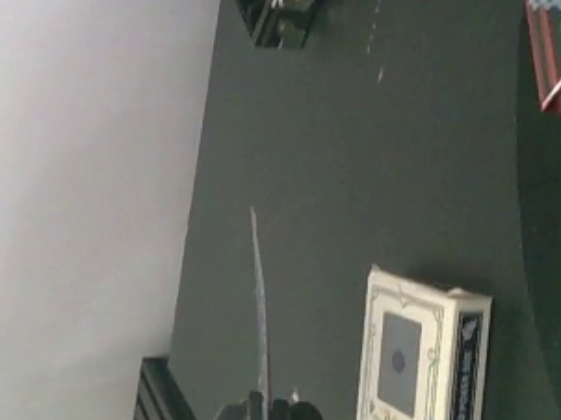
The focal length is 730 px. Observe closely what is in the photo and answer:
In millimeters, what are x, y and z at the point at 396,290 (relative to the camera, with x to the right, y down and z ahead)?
(51, 35, 325)

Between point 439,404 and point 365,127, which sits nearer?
point 439,404

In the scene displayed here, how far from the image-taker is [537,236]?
27.2 centimetres

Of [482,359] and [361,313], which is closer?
[482,359]

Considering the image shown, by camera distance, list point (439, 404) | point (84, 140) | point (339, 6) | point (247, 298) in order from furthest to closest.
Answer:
point (84, 140), point (247, 298), point (339, 6), point (439, 404)

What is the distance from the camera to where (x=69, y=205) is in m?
0.686

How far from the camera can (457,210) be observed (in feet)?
1.039

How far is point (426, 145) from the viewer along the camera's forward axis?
1.115 feet

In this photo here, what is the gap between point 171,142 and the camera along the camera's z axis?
70.6cm

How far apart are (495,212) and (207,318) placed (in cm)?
35.0

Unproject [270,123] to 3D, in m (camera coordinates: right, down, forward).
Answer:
(-0.007, -0.060, 0.505)

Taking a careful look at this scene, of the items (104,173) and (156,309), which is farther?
(156,309)

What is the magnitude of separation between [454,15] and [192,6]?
15.59 inches

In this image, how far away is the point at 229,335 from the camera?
21.72 inches

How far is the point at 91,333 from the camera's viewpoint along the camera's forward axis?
0.736 meters

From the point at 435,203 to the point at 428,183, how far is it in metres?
0.011

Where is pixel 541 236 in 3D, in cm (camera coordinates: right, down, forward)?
(9.5, 1.0, 27.0)

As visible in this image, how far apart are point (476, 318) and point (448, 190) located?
6.0 centimetres

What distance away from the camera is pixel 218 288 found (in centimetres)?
57.8

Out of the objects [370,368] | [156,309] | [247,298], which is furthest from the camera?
[156,309]

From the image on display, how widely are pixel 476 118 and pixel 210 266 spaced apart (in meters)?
0.332

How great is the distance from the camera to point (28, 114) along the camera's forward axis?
64.5 centimetres

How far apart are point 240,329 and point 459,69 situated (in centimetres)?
28.1
